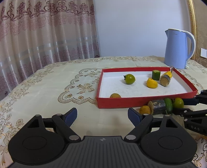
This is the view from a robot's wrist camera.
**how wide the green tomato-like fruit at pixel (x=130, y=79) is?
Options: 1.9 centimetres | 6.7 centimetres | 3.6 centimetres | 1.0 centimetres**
3.6 centimetres

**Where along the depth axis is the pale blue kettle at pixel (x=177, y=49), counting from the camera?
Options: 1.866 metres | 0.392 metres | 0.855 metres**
0.392 metres

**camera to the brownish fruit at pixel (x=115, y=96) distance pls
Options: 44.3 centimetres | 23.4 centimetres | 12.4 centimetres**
23.4 centimetres

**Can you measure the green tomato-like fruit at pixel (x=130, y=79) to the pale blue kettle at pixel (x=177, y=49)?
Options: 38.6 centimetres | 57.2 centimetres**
38.6 centimetres

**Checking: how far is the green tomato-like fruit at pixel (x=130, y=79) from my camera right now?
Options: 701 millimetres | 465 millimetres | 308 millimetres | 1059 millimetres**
308 millimetres

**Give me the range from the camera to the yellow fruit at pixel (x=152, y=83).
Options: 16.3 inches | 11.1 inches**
11.1 inches

